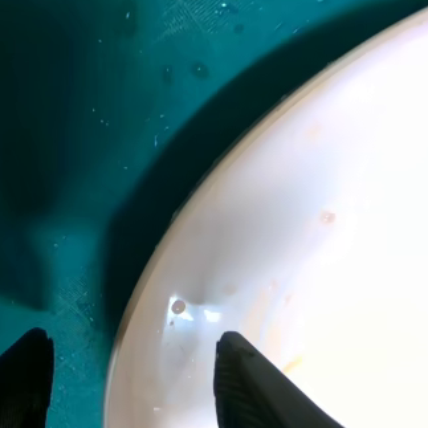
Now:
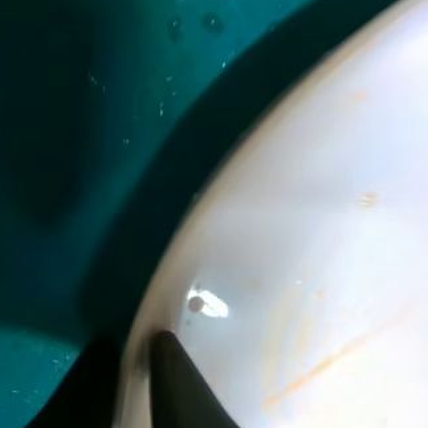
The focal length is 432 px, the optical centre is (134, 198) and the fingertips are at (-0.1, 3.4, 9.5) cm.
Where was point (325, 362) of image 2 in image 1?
[294, 361]
